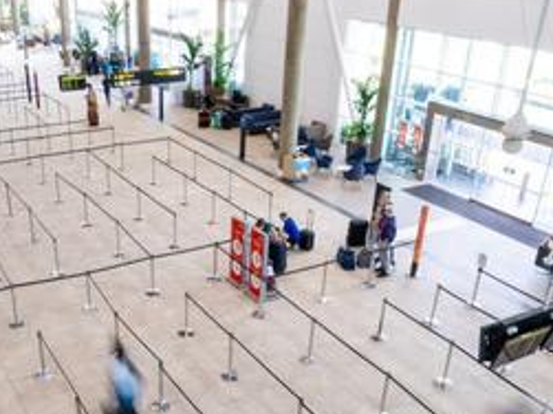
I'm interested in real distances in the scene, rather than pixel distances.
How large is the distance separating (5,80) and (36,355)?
24.0 m

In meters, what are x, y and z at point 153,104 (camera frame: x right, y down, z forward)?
(-5.29, -4.25, 27.98)

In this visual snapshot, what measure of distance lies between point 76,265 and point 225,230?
372 centimetres

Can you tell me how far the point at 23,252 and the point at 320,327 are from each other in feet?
21.7

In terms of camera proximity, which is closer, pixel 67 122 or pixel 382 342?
pixel 382 342

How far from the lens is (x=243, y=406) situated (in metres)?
9.32

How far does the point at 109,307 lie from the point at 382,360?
188 inches

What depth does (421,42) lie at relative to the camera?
19.2 meters

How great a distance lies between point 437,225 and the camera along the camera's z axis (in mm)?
16507

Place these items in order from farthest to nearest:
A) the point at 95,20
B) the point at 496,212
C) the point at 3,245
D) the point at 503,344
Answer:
the point at 95,20
the point at 496,212
the point at 3,245
the point at 503,344

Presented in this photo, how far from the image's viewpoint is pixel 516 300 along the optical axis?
1309 cm

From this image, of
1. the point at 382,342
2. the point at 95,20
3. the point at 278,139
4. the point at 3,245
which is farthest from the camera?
the point at 95,20

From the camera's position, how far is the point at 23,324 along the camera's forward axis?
10826 mm

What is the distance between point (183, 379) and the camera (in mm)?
9744

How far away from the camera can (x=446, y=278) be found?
13.8 metres

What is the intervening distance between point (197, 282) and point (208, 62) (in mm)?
15547

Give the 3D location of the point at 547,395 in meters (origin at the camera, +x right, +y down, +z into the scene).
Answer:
(3.92, 2.82, 10.30)

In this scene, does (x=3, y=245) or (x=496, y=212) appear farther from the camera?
(x=496, y=212)

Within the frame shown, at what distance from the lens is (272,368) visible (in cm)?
1027

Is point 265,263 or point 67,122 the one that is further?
point 67,122

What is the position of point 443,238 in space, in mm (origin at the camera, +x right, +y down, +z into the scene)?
(3662, 779, 15707)

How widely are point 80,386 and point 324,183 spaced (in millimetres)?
11234

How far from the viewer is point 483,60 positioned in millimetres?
17824
